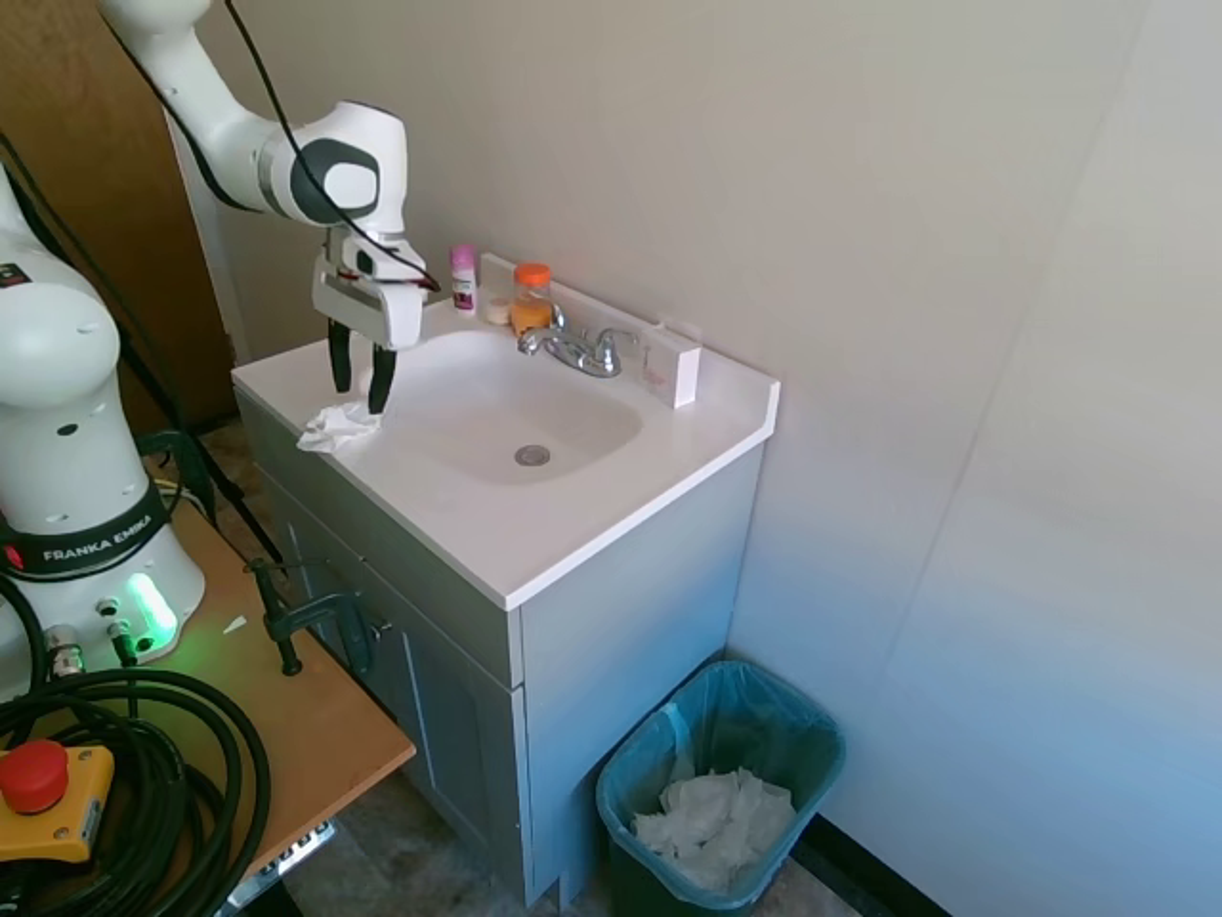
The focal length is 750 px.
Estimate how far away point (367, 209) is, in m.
0.815
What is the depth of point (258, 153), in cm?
75.8
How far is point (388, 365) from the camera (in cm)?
91.4
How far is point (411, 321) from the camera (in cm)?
86.7
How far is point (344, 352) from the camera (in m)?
0.973
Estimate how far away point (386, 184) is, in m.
0.842
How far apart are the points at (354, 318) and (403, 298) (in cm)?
9.4
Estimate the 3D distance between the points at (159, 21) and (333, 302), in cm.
36.9
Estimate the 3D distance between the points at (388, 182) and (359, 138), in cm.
5.6
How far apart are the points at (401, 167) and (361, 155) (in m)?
0.075
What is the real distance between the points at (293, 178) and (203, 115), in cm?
11.4
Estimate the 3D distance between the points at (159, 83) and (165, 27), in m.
0.112
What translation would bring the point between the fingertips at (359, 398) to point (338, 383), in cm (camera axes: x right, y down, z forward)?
-3.3, -2.1, 1.5
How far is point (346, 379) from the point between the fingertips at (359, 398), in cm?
4.2
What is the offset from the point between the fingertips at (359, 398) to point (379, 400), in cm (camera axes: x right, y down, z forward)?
3.6, 0.5, -3.6
